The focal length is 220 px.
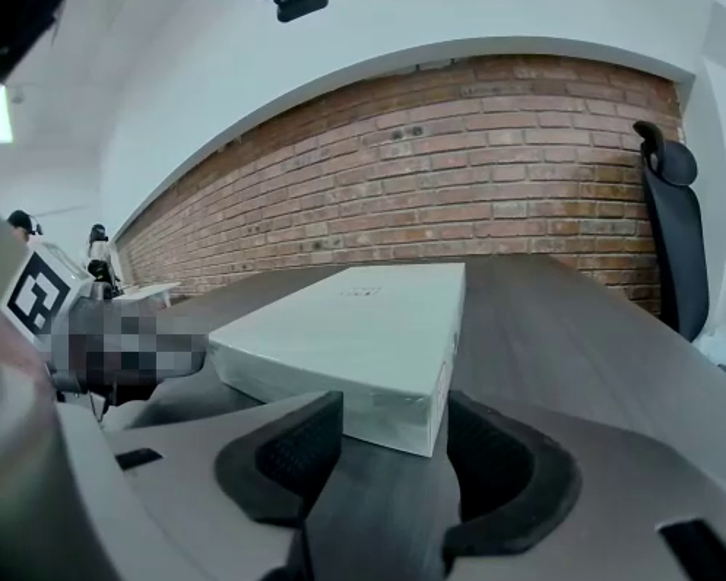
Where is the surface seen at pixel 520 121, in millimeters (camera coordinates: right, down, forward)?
(475, -528, 465)

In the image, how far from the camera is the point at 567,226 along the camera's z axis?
50.6 centimetres

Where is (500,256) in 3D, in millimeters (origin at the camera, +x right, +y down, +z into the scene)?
(449, -111, 630)

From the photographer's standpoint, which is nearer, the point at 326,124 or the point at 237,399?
the point at 237,399

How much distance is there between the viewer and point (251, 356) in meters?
0.15

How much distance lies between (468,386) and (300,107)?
1.07m

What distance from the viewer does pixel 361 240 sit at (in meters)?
0.82

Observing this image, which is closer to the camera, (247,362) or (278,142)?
(247,362)

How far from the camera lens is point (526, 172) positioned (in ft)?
1.69

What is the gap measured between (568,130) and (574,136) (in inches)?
1.05

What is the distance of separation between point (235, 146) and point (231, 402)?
124.0cm

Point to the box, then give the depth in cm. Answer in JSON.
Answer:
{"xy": [351, 339], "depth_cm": 15.2}

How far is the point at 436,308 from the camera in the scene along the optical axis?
169 millimetres

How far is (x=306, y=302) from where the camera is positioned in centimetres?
23.8

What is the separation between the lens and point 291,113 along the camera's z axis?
761mm

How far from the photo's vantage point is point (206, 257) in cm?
128.6

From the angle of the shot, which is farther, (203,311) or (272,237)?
(272,237)

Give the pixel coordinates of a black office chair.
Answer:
[675, 237]

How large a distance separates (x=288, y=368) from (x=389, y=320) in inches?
3.08
